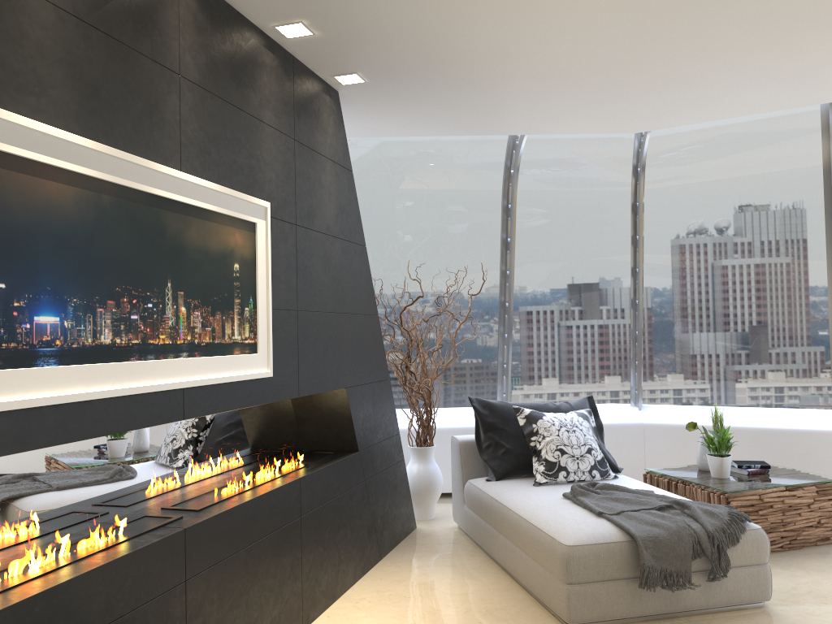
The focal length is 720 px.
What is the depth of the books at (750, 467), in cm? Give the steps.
Edge pixels: (731, 466), (770, 467)
Actual size ~ 28.3 cm
Apparent size = sqrt((770 - 731)**2 + (467 - 466)**2) = 39 px
Distance = focal length * actual size / apparent size = 720 * 28.3 / 39 = 522.5 cm
